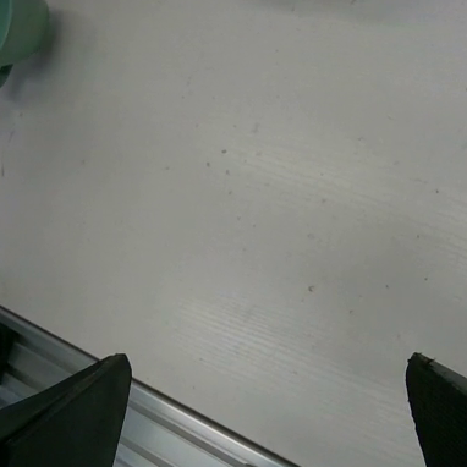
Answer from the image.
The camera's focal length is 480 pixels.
- the teal mug at [5, 25] horizontal side vs hand: Left
- axial distance tip to the teal mug at [5, 25]: 31.9 cm
